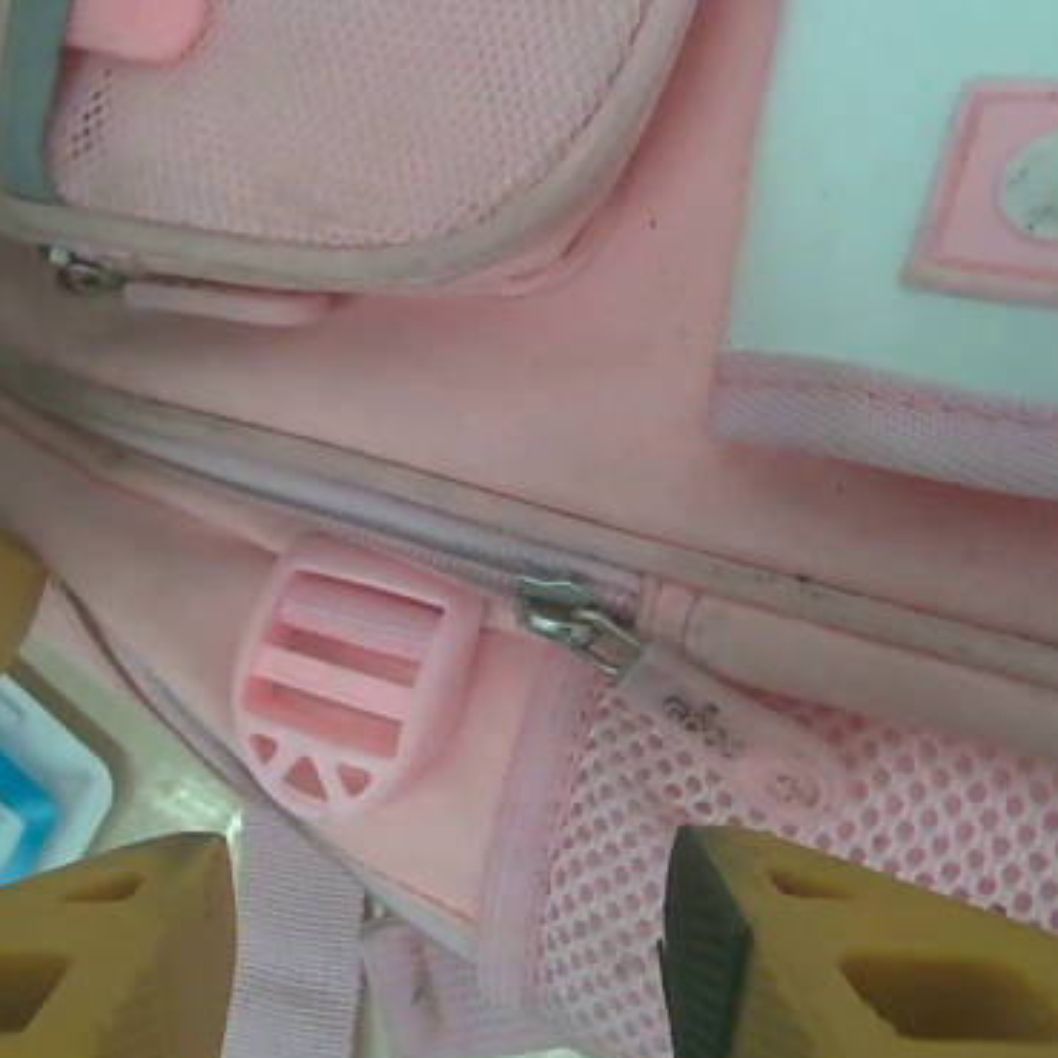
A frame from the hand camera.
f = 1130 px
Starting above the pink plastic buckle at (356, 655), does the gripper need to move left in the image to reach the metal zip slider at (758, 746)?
no

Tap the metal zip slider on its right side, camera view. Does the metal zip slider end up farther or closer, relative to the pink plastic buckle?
closer

